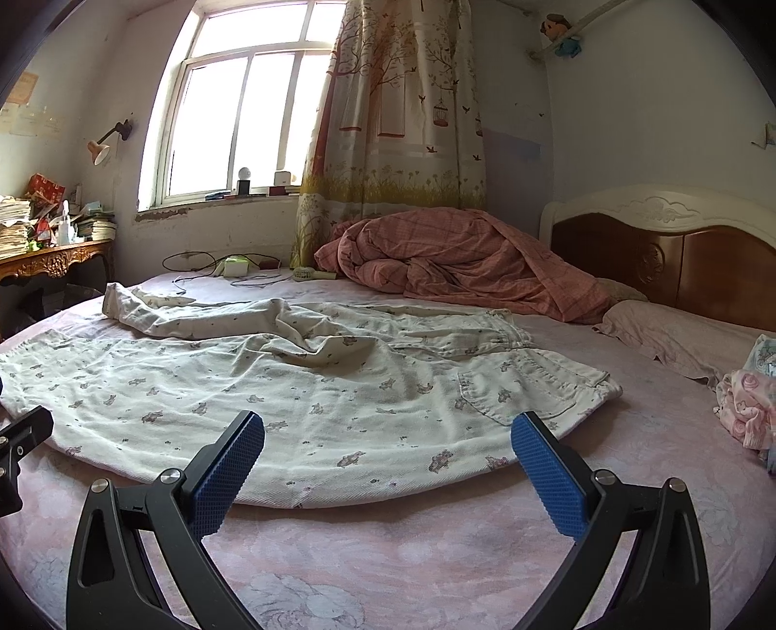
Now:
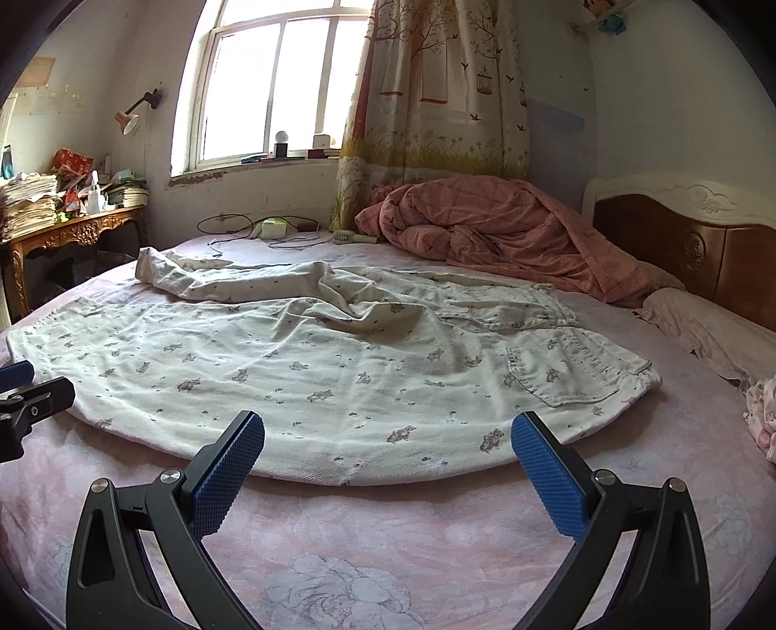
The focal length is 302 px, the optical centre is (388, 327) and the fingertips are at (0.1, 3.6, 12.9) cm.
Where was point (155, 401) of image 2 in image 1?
[122, 431]
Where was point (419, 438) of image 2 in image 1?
[369, 462]
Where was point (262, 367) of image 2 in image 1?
[221, 400]
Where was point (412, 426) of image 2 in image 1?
[362, 451]
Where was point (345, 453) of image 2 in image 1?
[296, 478]
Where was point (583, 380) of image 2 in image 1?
[538, 398]
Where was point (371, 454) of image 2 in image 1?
[321, 478]
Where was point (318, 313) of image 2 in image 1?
[275, 348]
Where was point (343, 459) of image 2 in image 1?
[295, 483]
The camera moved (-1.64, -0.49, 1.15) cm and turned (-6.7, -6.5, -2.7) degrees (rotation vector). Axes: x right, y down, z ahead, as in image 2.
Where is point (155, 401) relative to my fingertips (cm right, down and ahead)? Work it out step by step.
Same point in image 1: (122, 431)
Lens distortion: too large to triangulate
Depth by eye ≈ 19.5 cm
Right of the camera ≈ -20.0 cm
Down from the camera ≈ 6.4 cm
From the fingertips = (right, down, depth) − fingertips = (-20.0, 6.4, 19.5) − (0.1, 3.6, 12.9) = (-20.1, 2.8, 6.6) cm
If I closed now, would that point be between the fingertips? no
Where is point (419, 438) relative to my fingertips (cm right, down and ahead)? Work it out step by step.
Same point in image 1: (369, 462)
Lens distortion: too large to triangulate
Depth by eye ≈ 19.8 cm
Right of the camera ≈ 2.2 cm
Down from the camera ≈ 7.7 cm
From the fingertips = (right, down, depth) − fingertips = (2.2, 7.7, 19.8) − (0.1, 3.6, 12.9) = (2.1, 4.1, 6.9) cm
If I closed now, would that point be between the fingertips? no
